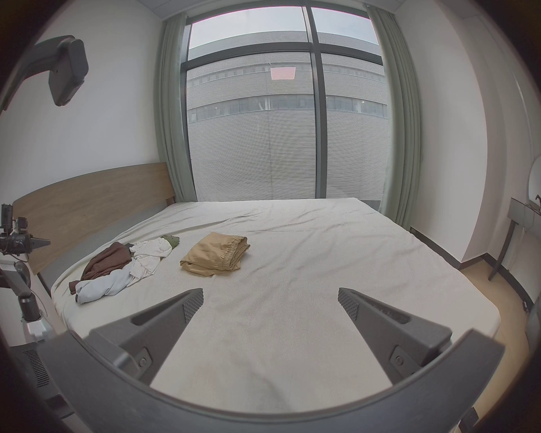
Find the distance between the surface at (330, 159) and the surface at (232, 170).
approximately 0.99 m
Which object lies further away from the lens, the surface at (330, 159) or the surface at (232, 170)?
the surface at (232, 170)
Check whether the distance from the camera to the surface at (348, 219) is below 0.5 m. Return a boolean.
false
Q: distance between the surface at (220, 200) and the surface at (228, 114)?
approximately 0.92 m
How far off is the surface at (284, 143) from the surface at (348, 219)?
approximately 0.97 m
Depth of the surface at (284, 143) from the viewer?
approximately 1.35 m
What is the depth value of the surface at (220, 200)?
approximately 1.58 m
